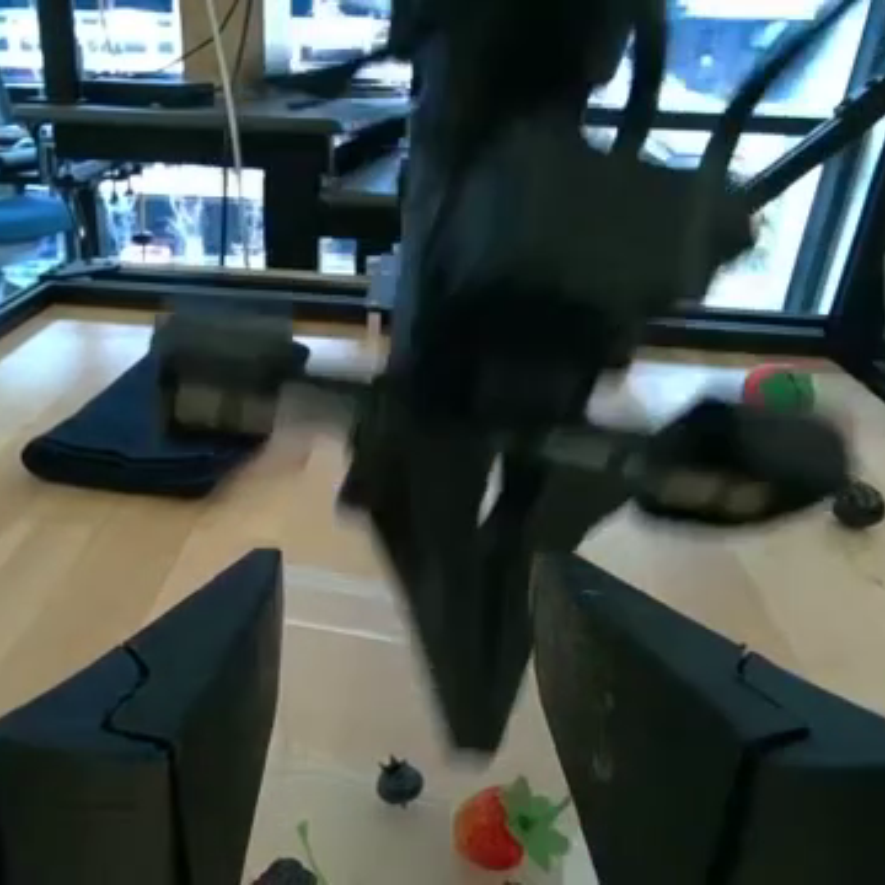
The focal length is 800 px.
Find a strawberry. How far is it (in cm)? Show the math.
Position in the image: (505, 822)
Opposite edges: (453, 824), (554, 824)
Apparent size = 554 - 453 = 101 px
True size ~ 3.3 cm
Distance from the camera = focal length * true size / apparent size = 800 * 3.3 / 101 = 26.1 cm
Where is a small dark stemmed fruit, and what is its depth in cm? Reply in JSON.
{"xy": [399, 785], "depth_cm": 27.1}
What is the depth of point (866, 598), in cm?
39.1
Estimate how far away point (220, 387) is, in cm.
20.9
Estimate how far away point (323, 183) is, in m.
1.011
